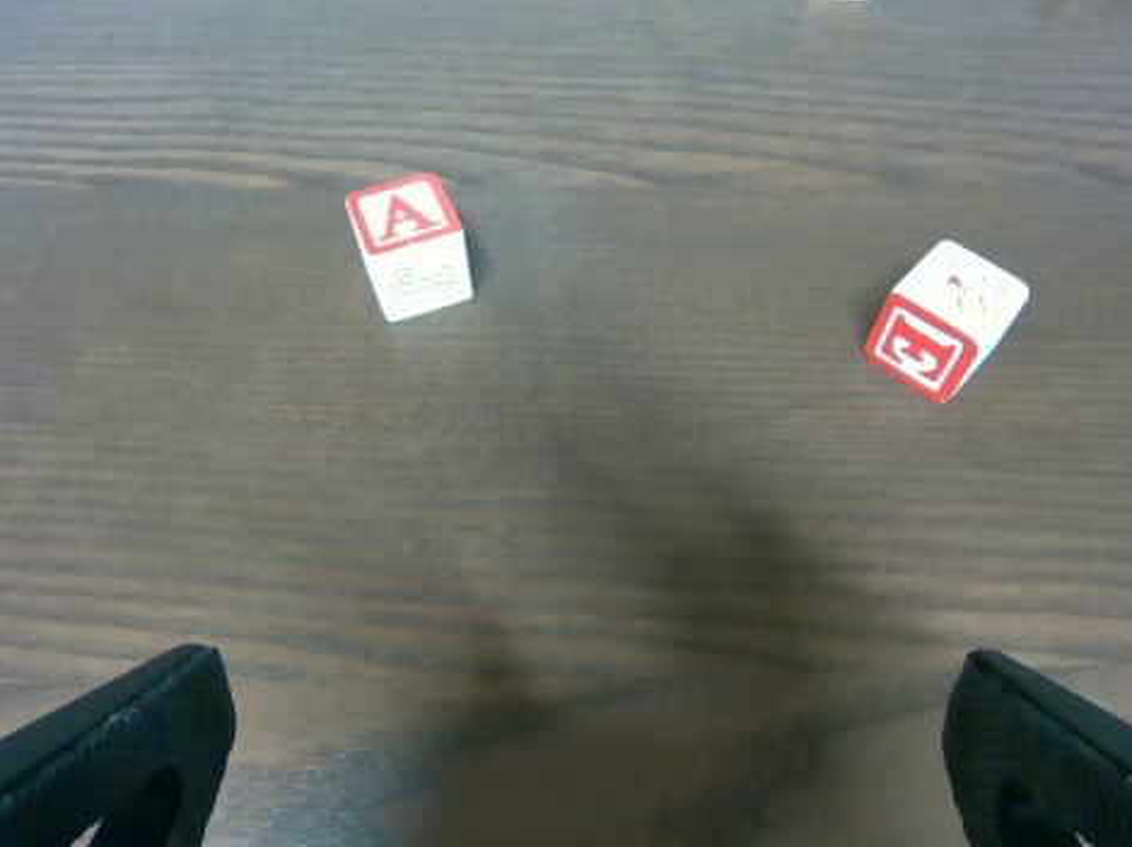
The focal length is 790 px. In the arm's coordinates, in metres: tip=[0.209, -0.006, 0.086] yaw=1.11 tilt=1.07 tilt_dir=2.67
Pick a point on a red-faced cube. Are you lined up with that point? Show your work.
Red-faced cube: pixel (409, 228)
Going straight down, the gripper lands at: (570, 813)
Error right in the picture ≈ -0.051 m
Error up in the picture ≈ 0.154 m
Picture right, in the arm's axes = (cos(yaw), sin(yaw)) = (cos(1.11), sin(1.11)) = (0.445, 0.896)
Picture up, in the arm's axes = (-sin(yaw), cos(yaw)) = (-0.896, 0.445)
Move = error right × picture right + error up × picture up = -0.051 × (0.445, 0.896) + 0.154 × (-0.896, 0.445) = (-0.161, 0.023) m
Goal = tip + move = (0.209, -0.006) + (-0.161, 0.023) = (0.048, 0.017) m
Length of the move = √((-0.161)² + 0.023²) = 0.163 m
Lined up (within 0.02 m)? 0.163 ≥ 0.02, so no
